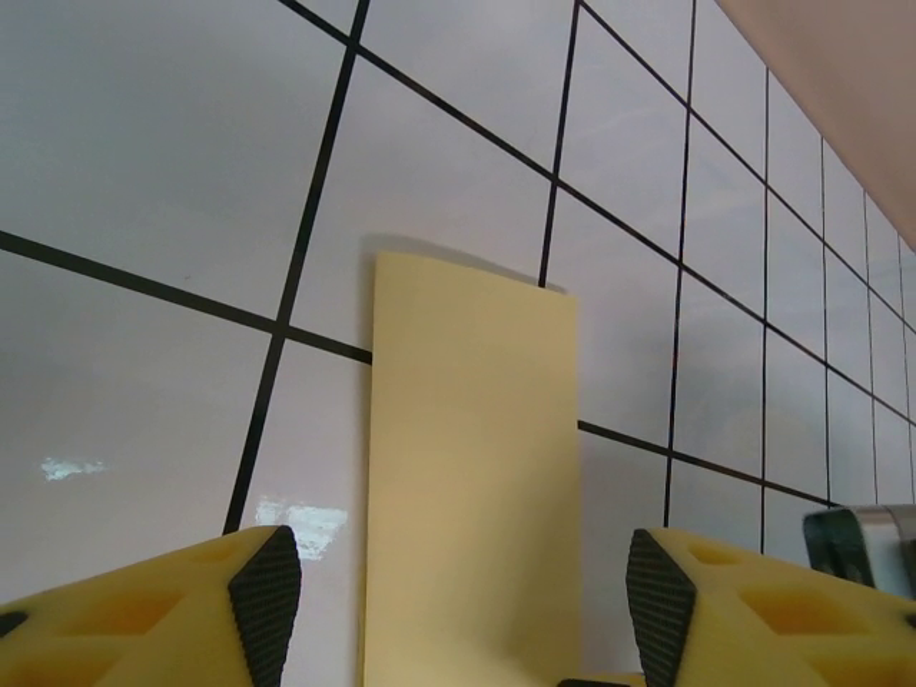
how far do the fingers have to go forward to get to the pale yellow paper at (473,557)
2.8 inches.

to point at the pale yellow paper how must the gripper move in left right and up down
0.2 inches right, 3.1 inches down.

